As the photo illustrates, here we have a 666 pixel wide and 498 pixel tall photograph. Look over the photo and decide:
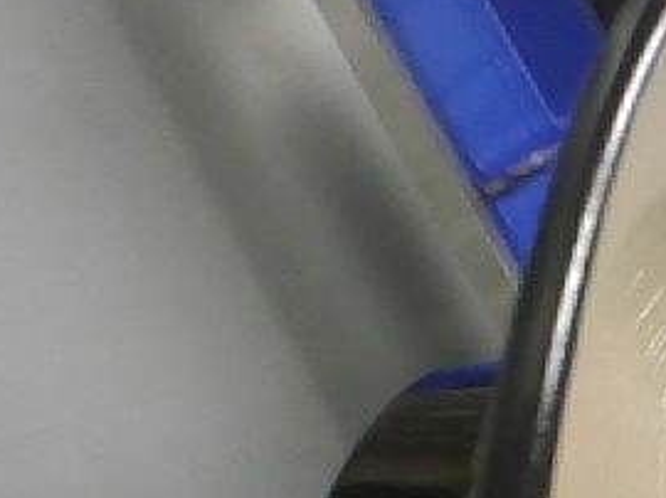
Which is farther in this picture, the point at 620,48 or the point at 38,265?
the point at 38,265

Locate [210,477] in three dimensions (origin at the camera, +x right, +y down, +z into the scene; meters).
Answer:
(-0.163, 0.308, 1.636)

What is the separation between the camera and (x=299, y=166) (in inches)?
84.18

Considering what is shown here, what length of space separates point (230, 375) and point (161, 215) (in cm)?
26.2

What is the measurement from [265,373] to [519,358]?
5.684ft

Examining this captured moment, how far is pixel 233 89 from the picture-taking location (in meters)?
2.097

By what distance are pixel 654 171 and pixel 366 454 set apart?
0.056m

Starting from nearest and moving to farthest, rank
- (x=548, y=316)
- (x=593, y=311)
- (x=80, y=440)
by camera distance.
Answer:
(x=548, y=316), (x=593, y=311), (x=80, y=440)

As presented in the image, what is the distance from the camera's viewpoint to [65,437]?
59.22 inches

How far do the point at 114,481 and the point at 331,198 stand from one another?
790mm

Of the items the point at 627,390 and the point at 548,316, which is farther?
the point at 627,390

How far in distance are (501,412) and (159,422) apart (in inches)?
61.41

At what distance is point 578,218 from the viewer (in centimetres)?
10.8

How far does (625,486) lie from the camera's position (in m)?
0.174

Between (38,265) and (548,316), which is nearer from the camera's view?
(548,316)

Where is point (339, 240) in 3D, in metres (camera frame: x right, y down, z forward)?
(0.011, -0.014, 2.111)

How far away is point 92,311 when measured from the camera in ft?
5.365

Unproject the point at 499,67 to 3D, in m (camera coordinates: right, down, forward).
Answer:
(0.223, -0.243, 1.622)

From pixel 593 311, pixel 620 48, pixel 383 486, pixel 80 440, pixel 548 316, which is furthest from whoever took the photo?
pixel 80 440

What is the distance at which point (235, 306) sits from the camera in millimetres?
1841

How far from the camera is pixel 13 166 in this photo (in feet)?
5.464

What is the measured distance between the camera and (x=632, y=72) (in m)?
0.120

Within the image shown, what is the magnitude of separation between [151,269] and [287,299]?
0.265 metres
